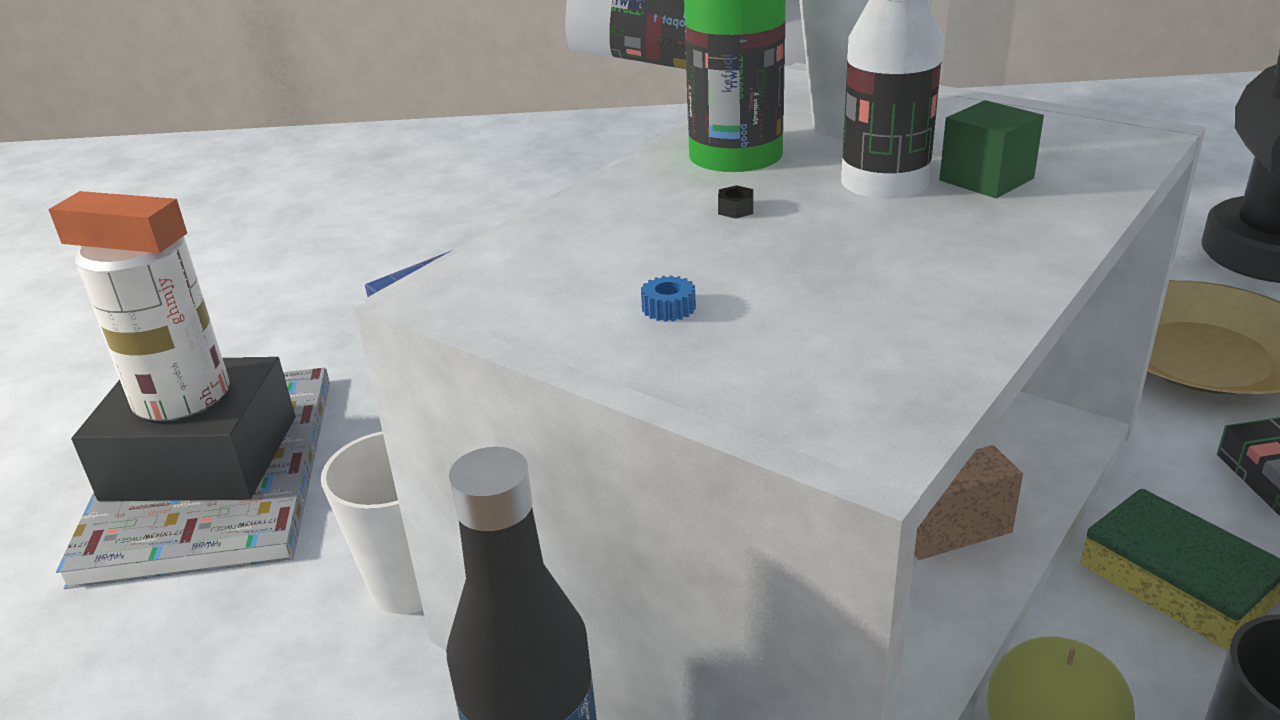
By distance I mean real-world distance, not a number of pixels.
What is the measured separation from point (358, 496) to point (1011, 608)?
0.398 meters

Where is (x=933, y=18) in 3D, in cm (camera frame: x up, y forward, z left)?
(17.7, 55.6, -15.2)

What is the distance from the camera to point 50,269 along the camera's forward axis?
3.614ft

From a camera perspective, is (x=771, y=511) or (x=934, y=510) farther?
(x=934, y=510)

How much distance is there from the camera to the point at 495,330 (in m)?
0.495

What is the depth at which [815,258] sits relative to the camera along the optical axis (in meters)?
0.538

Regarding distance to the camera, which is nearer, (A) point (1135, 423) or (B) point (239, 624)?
(B) point (239, 624)

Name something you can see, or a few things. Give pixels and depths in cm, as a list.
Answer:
- gear (668, 298): 49.0 cm
- bottle (511, 604): 42.2 cm

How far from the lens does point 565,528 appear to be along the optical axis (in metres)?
0.498

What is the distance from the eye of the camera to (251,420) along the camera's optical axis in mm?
744

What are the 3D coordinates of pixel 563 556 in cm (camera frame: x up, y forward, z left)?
(-9.4, 51.0, 3.6)

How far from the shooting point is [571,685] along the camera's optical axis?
444mm

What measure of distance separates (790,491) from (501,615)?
0.410 feet

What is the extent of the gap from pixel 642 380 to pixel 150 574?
1.410ft

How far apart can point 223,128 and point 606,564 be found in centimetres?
306.9

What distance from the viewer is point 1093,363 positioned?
29.74 inches

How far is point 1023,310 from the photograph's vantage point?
1.590 feet

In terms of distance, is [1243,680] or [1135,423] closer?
[1243,680]
